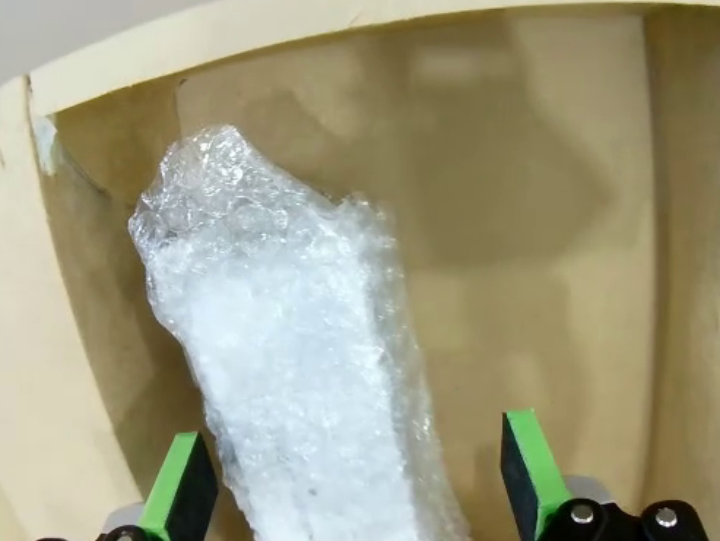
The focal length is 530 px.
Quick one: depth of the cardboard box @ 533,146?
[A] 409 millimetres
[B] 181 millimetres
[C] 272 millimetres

B

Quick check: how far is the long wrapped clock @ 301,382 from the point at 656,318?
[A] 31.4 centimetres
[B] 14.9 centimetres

B

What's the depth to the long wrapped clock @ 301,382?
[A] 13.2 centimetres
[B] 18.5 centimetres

A

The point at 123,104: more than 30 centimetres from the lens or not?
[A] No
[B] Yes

A

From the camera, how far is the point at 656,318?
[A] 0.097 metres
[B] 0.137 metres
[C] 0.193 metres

C

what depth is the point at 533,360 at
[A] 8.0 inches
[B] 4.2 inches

A

